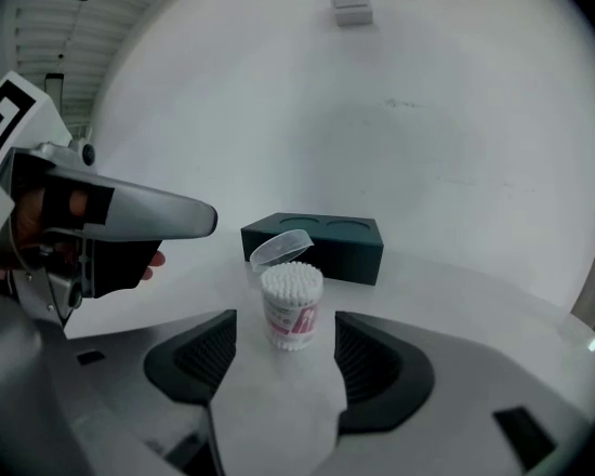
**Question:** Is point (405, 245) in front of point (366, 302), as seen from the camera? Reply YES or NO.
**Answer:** NO.

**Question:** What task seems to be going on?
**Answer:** Grippers seem to be handling an open tub on the table, perhaps having just opened it or getting ready to close it.

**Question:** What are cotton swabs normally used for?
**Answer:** They are normally used for cleaning small areas or applying makeup or ointment.

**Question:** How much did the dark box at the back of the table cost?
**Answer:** Can't tell from the photo.

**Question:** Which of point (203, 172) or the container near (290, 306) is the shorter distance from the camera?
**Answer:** container near (290, 306)

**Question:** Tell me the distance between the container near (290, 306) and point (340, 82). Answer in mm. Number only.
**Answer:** 412

